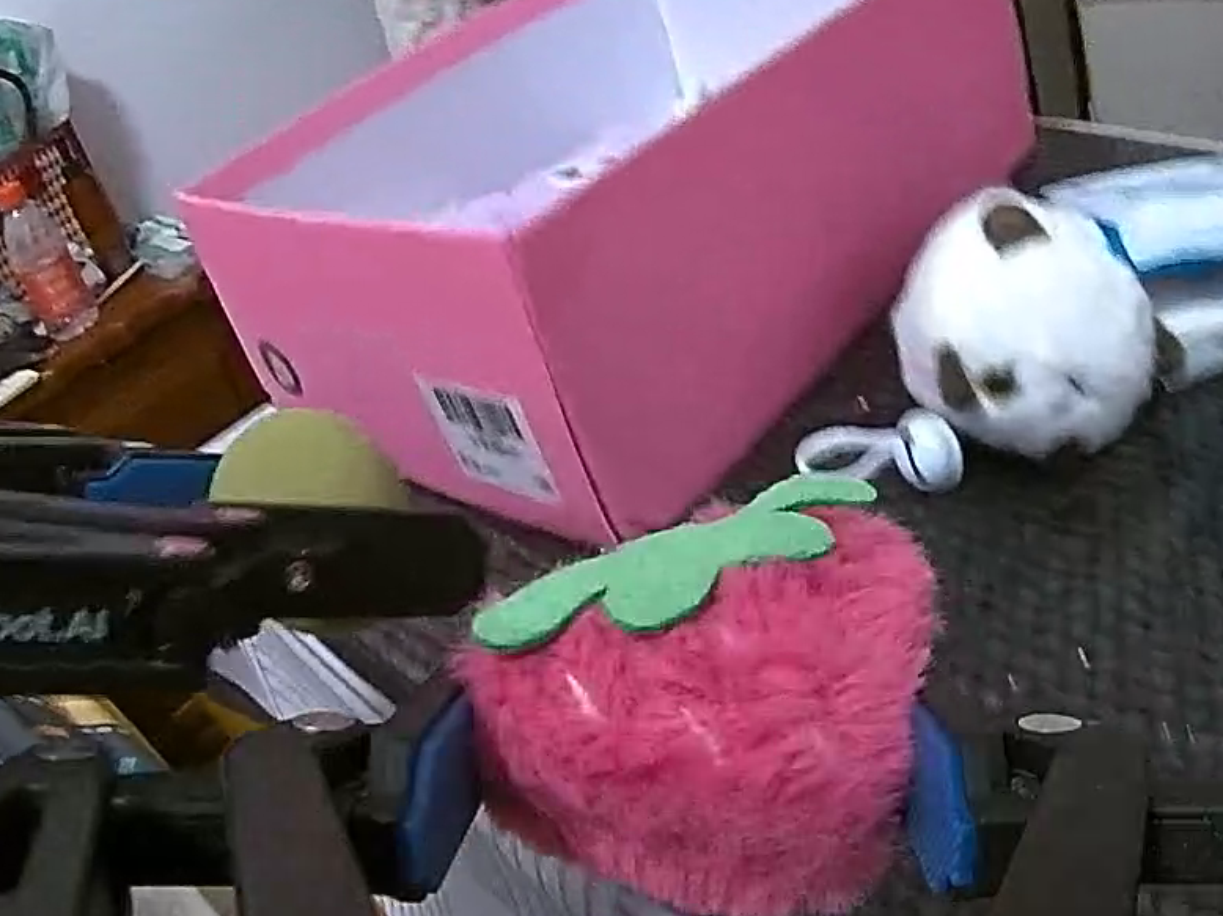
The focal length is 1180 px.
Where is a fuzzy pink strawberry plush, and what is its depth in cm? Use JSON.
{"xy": [700, 707], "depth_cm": 11.7}
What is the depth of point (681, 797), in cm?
11.3
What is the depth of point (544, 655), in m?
0.13
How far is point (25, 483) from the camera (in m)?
0.21
